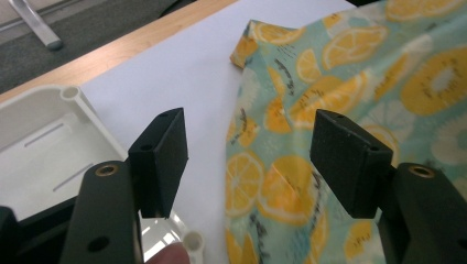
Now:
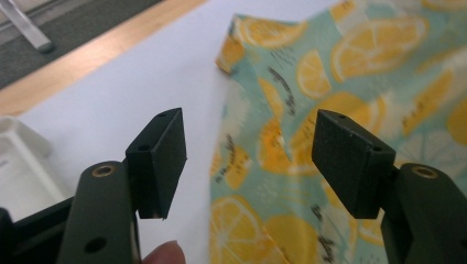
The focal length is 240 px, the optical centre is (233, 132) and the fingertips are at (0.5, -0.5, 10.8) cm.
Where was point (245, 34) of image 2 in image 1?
[258, 34]
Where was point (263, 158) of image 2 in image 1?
[268, 124]
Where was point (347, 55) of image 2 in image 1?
[334, 52]
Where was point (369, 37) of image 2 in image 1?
[350, 40]
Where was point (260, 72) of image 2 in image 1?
[269, 62]
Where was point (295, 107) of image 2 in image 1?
[294, 89]
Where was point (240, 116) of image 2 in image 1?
[252, 94]
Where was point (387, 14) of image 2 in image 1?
[363, 24]
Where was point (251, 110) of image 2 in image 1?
[261, 90]
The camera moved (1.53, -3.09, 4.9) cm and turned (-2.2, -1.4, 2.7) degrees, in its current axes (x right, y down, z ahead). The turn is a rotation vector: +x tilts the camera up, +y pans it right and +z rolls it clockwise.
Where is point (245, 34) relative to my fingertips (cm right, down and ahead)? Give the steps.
In image 1: (258, 34)
Lens distortion: small
Corrected for the turn = (258, 34) rotated by (2.2, 1.4, -2.7) degrees = (259, 22)
Disparity in x = 259 - 245 = 14 px
Pixels from centre = 259 - 233 = 26 px
Depth = (focal length * move right - pixels from centre * move ahead) / disparity = (240 * 1.53 - 26 * 4.9) / 14 = (367.2 - 127.4) / 14 = 239.8 / 14 = 17.1 cm
Right of the camera = (x - centre x) * depth / focal length = (245 - 233) * 17.1 / 240 = 0.9 cm
Down from the camera = (y - centre y) * depth / focal length = (34 - 132) * 17.1 / 240 = -7.0 cm
From the fingertips = (right, down, depth) - fingertips = (0.9, -7.0, 17.1) - (0.5, -0.5, 10.8) = (0.4, -6.5, 6.3) cm
Between the fingers? no
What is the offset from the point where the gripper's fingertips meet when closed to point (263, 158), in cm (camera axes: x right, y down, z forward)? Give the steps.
In image 1: (268, 124)
Lens distortion: small
Corrected for the turn = (268, 124) rotated by (2.2, 1.4, -2.7) degrees = (273, 113)
Disparity in y = 113 - 158 = -45 px
Pixels from centre = 113 - 132 = -19 px
Depth = (focal length * move down - pixels from centre * move ahead) / disparity = (240 * (-3.09) - (-19) * 4.9) / (-45) = (-741.6 - (-93.1)) / (-45) = -648.5 / (-45) = 14.4 cm
Right of the camera = (x - centre x) * depth / focal length = (263 - 233) * 14.4 / 240 = 1.8 cm
Down from the camera = (y - centre y) * depth / focal length = (158 - 132) * 14.4 / 240 = 1.6 cm
From the fingertips = (right, down, depth) - fingertips = (1.8, 1.6, 14.4) - (0.5, -0.5, 10.8) = (1.3, 2.1, 3.6) cm
Between the fingers? no
